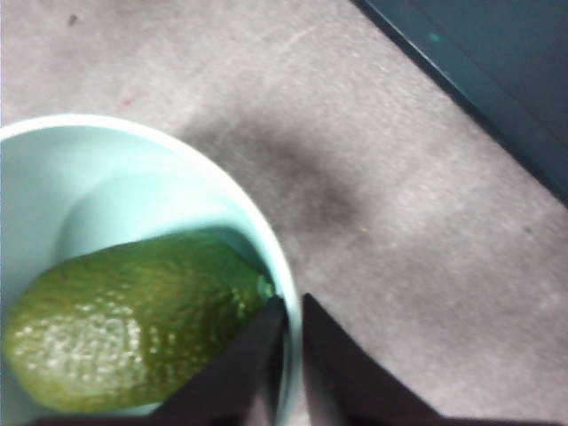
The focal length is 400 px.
whats closer to the camera the spot at (82, 80) or the spot at (314, 329)
The spot at (314, 329).
Report the point-to-point distance between the spot at (8, 80) and the spot at (168, 338).
14.7 centimetres.
Estimate depth: the spot at (8, 80).
17.7 centimetres.
Where along the depth axis is the spot at (512, 34), counting from the camera?
13.7 centimetres.
The spot at (440, 404) or the spot at (168, 338): which one is nearer the camera?
The spot at (168, 338).
